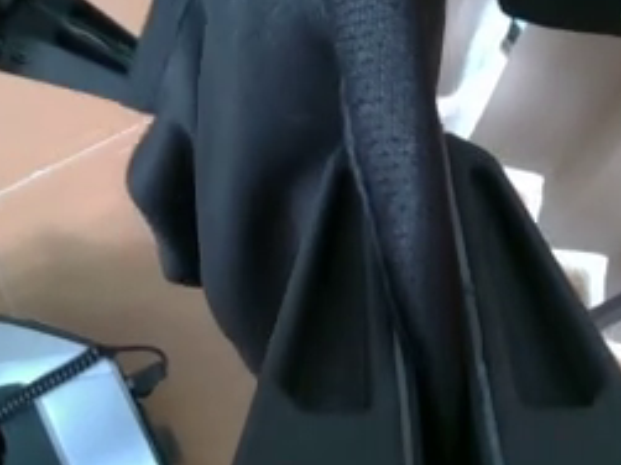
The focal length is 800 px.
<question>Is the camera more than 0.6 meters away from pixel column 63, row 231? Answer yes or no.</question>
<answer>yes</answer>
